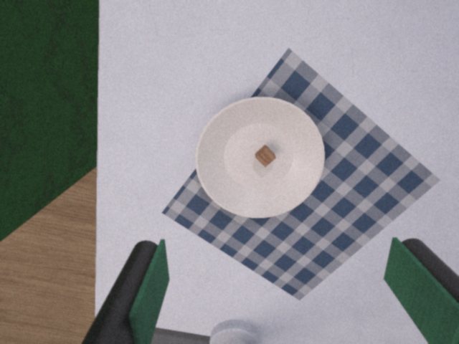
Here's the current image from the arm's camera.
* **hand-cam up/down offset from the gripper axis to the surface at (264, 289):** down by 29.8 cm
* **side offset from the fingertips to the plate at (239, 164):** left by 0.6 cm
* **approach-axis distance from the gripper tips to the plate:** 29.5 cm
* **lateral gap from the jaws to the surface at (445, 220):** right by 29.8 cm
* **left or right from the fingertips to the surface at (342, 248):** right
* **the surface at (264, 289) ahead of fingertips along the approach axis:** 30.4 cm
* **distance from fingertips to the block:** 28.1 cm
